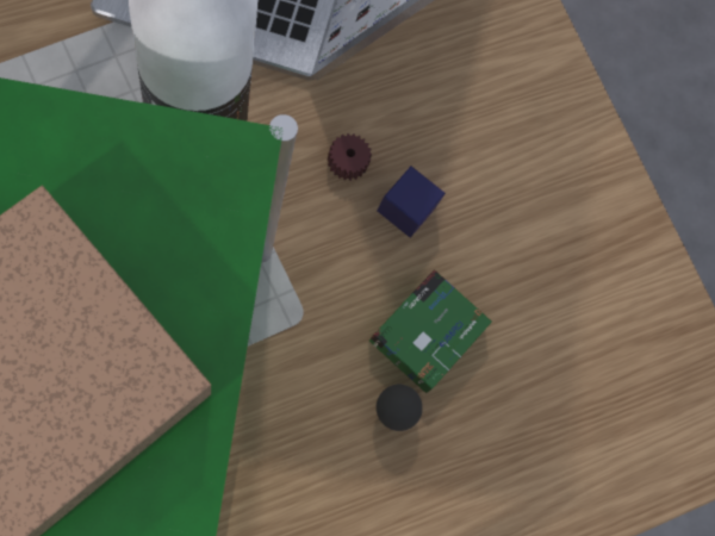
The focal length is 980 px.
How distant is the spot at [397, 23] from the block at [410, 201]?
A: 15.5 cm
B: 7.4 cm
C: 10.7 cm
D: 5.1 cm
A
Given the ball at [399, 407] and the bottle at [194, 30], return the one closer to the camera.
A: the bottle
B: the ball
A
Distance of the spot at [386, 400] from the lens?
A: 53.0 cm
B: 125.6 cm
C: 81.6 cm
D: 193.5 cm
C
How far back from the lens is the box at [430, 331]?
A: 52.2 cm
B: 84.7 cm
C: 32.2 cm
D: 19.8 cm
B
